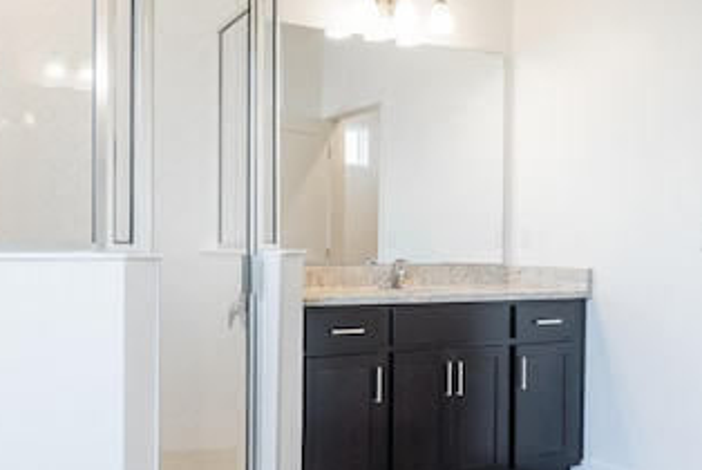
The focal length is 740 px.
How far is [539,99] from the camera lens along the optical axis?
151 inches

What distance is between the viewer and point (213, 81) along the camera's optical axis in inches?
96.7

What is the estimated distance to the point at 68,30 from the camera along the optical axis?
79.5 inches

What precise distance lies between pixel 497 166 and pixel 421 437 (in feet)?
5.00

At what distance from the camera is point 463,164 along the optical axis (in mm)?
3844

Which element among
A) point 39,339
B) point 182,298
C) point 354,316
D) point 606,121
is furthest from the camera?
point 606,121

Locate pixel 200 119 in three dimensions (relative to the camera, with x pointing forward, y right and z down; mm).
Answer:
(2385, -499, -377)

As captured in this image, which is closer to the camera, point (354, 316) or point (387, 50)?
point (354, 316)

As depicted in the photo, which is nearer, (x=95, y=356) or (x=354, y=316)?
(x=95, y=356)

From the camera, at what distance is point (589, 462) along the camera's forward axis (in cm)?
353

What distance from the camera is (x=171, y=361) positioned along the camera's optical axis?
6.94 ft

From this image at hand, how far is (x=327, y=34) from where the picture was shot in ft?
11.3

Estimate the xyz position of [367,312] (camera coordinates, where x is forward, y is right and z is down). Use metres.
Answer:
(2.96, 0.06, 0.31)

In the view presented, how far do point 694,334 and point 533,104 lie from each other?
1385 millimetres

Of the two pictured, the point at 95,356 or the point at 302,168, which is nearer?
the point at 95,356

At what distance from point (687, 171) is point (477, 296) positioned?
0.96 meters

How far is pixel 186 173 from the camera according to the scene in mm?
2300

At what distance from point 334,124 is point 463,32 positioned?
940 mm

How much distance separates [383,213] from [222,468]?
1564 millimetres

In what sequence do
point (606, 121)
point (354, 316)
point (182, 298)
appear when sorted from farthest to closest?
point (606, 121) → point (354, 316) → point (182, 298)

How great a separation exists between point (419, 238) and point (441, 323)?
64 cm

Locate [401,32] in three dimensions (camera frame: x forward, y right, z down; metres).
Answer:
(3.63, 0.23, -0.98)

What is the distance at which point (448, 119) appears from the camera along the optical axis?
3.80 metres
